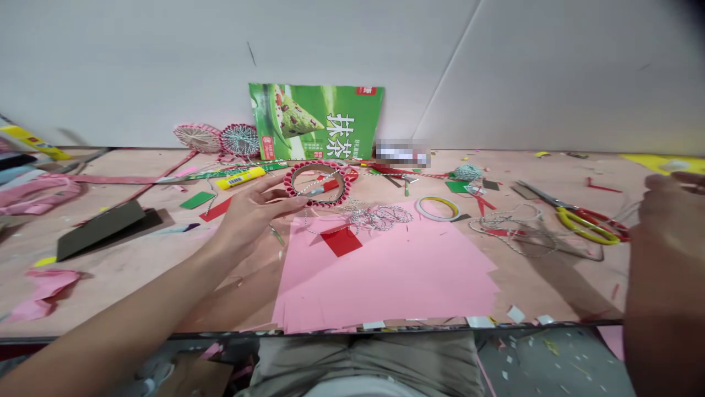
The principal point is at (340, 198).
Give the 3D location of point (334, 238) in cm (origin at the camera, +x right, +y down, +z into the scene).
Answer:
(-1.2, 10.1, 32.8)

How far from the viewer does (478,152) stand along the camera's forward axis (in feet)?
2.07

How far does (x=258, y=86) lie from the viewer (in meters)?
0.41

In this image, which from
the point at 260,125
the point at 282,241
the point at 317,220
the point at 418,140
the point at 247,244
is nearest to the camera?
the point at 247,244

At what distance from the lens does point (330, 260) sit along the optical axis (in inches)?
11.49

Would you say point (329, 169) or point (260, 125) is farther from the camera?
point (260, 125)

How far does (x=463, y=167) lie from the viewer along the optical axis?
0.48 meters

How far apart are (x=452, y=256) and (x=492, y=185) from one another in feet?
1.10

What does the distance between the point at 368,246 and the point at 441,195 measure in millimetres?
266

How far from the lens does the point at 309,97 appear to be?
43.4cm

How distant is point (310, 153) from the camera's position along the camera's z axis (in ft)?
1.70

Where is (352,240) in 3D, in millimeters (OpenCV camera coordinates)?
(21, 105, 325)

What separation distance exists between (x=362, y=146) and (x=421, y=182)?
0.708 feet

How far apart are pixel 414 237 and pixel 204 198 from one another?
0.47 m

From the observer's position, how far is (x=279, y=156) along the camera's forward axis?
518mm

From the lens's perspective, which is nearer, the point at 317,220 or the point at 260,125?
the point at 317,220

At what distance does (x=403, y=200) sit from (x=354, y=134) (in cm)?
28.0

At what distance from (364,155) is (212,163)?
44.6cm

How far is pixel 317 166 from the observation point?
27.0 centimetres

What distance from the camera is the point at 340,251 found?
30.6cm

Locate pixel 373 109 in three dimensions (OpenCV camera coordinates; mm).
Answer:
(85, -301, 449)

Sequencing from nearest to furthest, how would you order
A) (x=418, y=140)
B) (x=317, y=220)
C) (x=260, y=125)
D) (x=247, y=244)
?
(x=247, y=244) → (x=317, y=220) → (x=260, y=125) → (x=418, y=140)

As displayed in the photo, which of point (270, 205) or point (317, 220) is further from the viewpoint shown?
point (317, 220)
